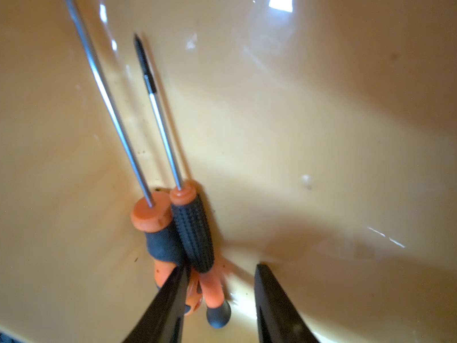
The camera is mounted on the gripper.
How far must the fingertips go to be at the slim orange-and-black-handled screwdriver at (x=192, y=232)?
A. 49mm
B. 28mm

B

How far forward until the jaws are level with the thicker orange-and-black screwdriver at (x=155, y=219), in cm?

0.6cm

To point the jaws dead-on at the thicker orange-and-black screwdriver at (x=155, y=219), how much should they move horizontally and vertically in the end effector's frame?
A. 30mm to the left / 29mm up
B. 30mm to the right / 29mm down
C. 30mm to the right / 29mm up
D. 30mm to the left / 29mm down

A

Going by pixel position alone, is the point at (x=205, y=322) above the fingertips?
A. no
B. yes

A

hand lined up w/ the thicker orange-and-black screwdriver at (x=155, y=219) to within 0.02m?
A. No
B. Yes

A

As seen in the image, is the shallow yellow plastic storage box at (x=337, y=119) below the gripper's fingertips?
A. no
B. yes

A

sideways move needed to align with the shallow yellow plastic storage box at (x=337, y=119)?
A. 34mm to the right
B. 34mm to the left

A

